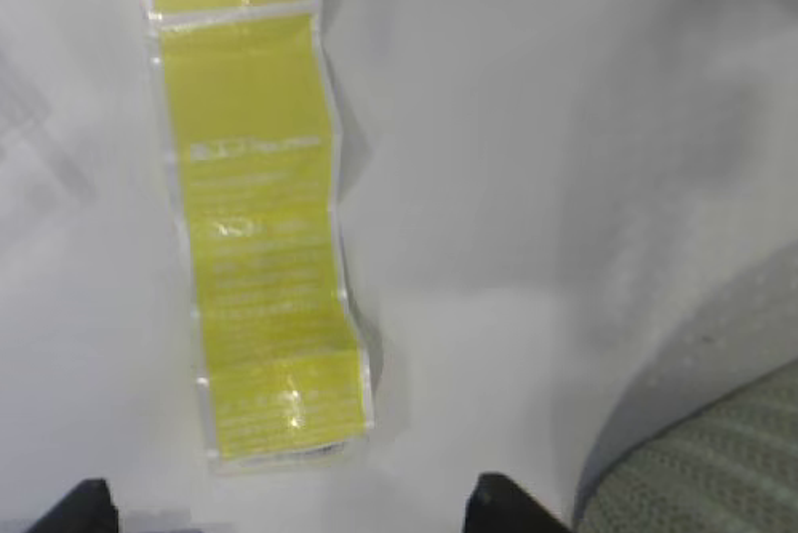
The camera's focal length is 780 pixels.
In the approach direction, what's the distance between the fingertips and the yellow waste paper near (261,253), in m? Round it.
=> approx. 0.08 metres
